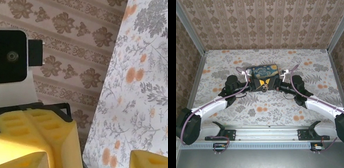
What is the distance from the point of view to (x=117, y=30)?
0.76 m

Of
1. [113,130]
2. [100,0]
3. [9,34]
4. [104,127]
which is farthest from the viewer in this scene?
[100,0]

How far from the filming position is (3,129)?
127mm

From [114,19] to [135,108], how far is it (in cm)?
37.8

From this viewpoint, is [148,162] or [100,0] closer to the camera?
[148,162]

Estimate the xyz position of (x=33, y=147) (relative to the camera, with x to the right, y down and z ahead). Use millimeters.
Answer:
(-23, 29, 108)

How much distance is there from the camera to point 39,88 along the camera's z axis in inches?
28.04

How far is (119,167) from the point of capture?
1.612 feet

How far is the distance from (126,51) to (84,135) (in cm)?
32.6

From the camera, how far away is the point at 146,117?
0.45m

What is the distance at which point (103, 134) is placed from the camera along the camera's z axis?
600 mm

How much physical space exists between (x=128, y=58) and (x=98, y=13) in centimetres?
24.1

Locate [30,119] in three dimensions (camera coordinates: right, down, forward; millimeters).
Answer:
(-33, 22, 144)

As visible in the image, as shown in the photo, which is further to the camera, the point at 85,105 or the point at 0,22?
the point at 85,105

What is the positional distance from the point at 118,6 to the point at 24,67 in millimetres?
646

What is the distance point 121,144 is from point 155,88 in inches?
5.86

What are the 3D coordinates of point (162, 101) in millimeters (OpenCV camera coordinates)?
(141, 31, 413)

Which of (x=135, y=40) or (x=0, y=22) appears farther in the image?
(x=0, y=22)

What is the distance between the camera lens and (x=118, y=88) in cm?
58.9

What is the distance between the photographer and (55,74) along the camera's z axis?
722mm

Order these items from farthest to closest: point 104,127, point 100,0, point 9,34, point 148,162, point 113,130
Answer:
point 100,0 → point 104,127 → point 113,130 → point 9,34 → point 148,162

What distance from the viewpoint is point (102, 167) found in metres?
0.56

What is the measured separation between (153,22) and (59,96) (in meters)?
0.37
